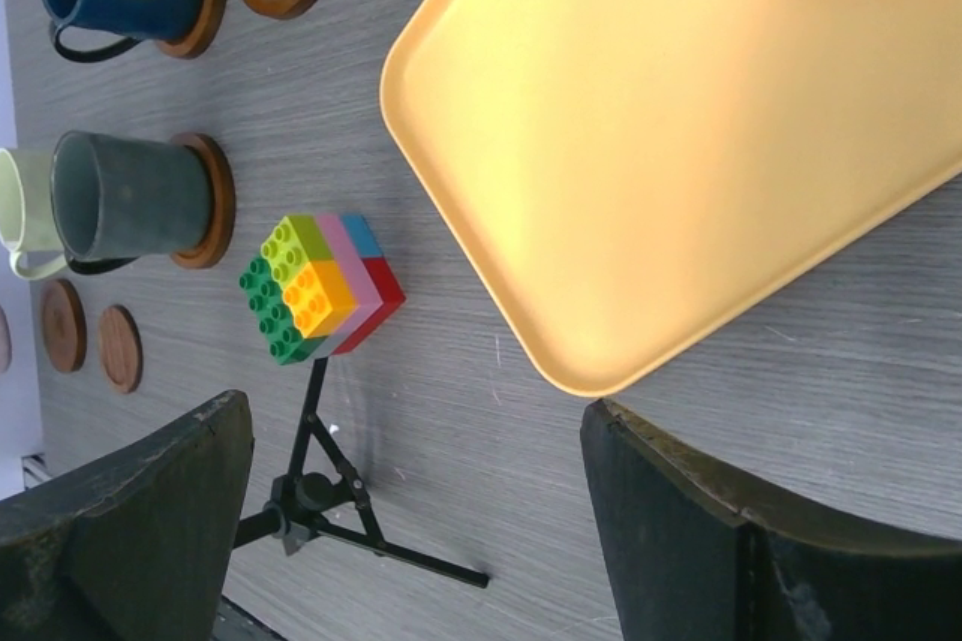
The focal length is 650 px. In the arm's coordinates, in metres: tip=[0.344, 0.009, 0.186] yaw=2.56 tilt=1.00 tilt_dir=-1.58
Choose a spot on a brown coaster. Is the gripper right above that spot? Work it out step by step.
Brown coaster: at (204, 255)
Where the gripper would land: (668, 348)
Error right in the picture ≈ -0.369 m
Error up in the picture ≈ 0.046 m
Picture right, in the arm's axes = (cos(yaw), sin(yaw)) = (cos(2.56), sin(2.56)) = (-0.836, 0.549)
Picture up, in the arm's axes = (-sin(yaw), cos(yaw)) = (-0.549, -0.836)
Move = error right · picture right + error up · picture up = -0.369 · (-0.836, 0.549) + 0.046 · (-0.549, -0.836) = (0.283, -0.241) m
Goal = tip + move = (0.344, 0.009) + (0.283, -0.241) = (0.627, -0.232) m
Distance to move = √(0.283² + (-0.241)²) = 0.372 m
Lined up (within 0.02 m)? 0.372 ≥ 0.02, so no
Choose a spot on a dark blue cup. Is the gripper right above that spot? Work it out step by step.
Dark blue cup: at (156, 17)
Where the gripper would land: (668, 348)
Error right in the picture ≈ -0.364 m
Error up in the picture ≈ 0.217 m
Picture right, in the arm's axes = (cos(yaw), sin(yaw)) = (cos(2.56), sin(2.56)) = (-0.836, 0.549)
Picture up, in the arm's axes = (-sin(yaw), cos(yaw)) = (-0.549, -0.836)
Move = error right · picture right + error up · picture up = -0.364 · (-0.836, 0.549) + 0.217 · (-0.549, -0.836) = (0.185, -0.381) m
Goal = tip + move = (0.344, 0.009) + (0.185, -0.381) = (0.529, -0.372) m
Distance to move = √(0.185² + (-0.381)²) = 0.424 m
Lined up (within 0.02 m)? 0.424 ≥ 0.02, so no
